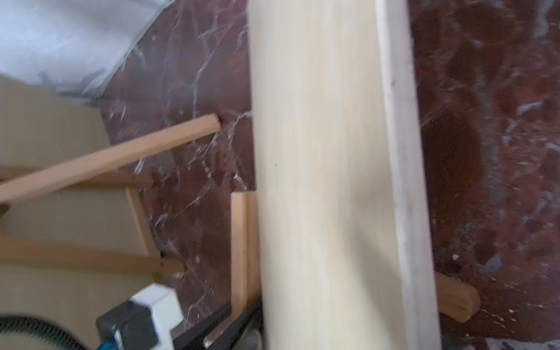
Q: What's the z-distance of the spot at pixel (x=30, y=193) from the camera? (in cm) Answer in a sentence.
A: I'd estimate 40.0 centimeters.
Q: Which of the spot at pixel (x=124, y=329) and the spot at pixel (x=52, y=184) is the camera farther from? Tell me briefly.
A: The spot at pixel (x=52, y=184), by depth.
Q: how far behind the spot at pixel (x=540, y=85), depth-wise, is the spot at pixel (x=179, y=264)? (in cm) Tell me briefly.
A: Looks like 40.1 centimeters.
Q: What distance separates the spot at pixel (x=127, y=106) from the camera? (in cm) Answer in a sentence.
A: I'd estimate 70.9 centimeters.
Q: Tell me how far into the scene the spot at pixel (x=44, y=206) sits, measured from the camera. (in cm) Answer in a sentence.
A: Its depth is about 45.5 centimeters.
